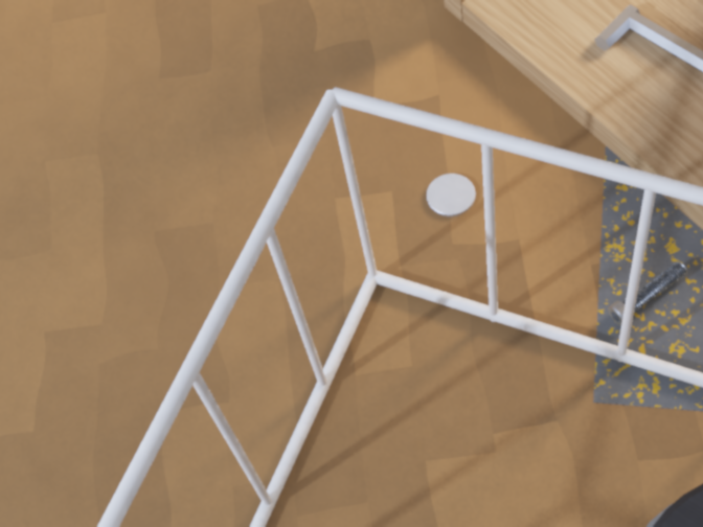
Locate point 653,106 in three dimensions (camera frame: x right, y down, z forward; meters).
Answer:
(0.124, -0.065, 0.485)

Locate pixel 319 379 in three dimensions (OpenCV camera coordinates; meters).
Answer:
(-0.012, 0.043, 0.444)

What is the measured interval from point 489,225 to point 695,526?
5.04 inches

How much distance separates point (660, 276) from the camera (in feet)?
1.49

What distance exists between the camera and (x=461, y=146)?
1.646 ft

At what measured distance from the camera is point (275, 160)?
20.08 inches

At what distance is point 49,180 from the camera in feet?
1.70

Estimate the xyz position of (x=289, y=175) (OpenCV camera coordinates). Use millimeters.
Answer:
(-19, -26, 355)

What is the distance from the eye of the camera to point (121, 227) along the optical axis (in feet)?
1.65

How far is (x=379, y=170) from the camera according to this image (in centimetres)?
50.1

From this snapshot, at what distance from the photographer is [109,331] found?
18.84 inches

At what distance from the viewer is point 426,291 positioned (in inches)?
18.24

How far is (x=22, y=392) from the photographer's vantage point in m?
0.47

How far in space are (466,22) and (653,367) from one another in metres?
0.19
